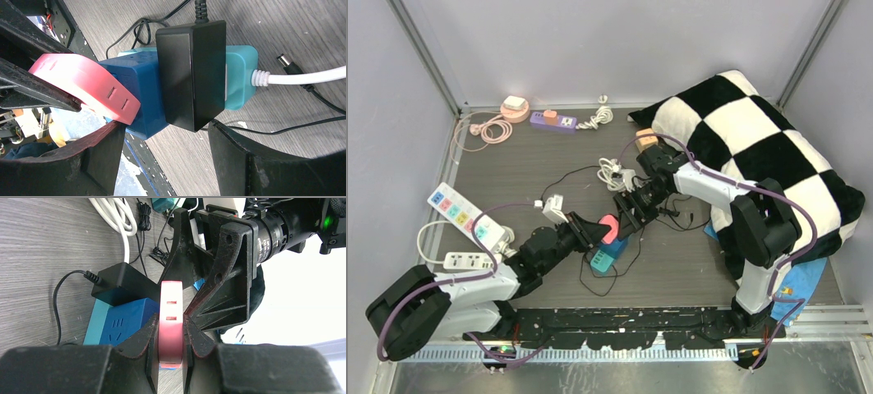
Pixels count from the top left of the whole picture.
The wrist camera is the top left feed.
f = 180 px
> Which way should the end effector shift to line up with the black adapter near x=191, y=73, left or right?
Right.
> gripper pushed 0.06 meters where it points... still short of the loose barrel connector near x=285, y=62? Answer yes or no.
No.
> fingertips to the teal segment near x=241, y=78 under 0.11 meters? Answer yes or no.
Yes.
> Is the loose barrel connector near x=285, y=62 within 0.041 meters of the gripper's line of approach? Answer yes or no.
No.
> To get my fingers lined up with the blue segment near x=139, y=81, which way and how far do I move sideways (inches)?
Left 0.7 inches.
